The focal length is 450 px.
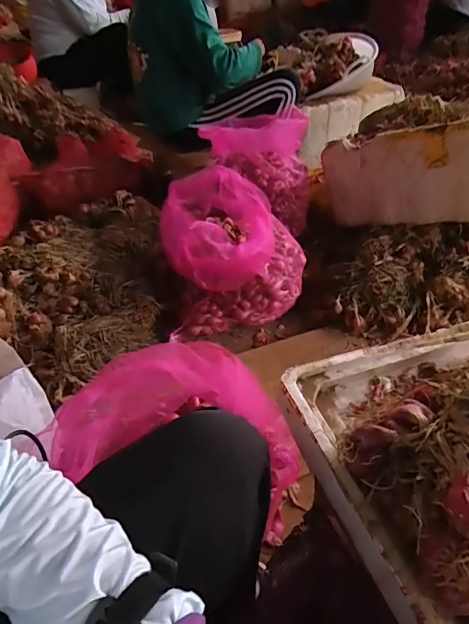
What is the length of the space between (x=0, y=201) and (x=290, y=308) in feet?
3.13

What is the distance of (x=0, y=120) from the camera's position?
5.762 feet

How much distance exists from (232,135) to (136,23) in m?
0.99

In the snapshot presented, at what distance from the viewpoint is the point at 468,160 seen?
118.3cm

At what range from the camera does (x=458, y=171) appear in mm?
1207

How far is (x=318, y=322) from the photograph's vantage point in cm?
118.0

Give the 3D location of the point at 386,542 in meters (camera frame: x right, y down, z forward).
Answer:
(0.128, 0.195, 0.376)

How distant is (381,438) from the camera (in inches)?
16.56

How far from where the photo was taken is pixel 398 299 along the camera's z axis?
3.760 ft

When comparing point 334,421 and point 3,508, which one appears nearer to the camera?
point 3,508

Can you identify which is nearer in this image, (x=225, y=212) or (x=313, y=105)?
(x=225, y=212)

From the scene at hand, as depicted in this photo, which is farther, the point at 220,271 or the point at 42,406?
the point at 220,271

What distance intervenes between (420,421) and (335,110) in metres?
1.60

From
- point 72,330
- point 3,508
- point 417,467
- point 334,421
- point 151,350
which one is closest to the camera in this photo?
point 3,508

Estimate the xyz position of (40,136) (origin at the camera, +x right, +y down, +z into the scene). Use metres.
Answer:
(-0.768, -0.694, 1.762)

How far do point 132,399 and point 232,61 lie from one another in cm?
120.3

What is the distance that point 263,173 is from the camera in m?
1.26

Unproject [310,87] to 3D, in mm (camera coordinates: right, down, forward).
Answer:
(302, -889, 1763)

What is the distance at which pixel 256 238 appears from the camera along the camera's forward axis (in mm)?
1025

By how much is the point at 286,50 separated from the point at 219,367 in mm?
1526

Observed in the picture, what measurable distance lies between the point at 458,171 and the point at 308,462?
1.06 metres

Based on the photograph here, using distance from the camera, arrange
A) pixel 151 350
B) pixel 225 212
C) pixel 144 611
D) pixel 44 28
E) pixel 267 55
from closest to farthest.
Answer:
pixel 144 611, pixel 151 350, pixel 225 212, pixel 267 55, pixel 44 28

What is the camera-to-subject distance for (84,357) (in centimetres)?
100.1
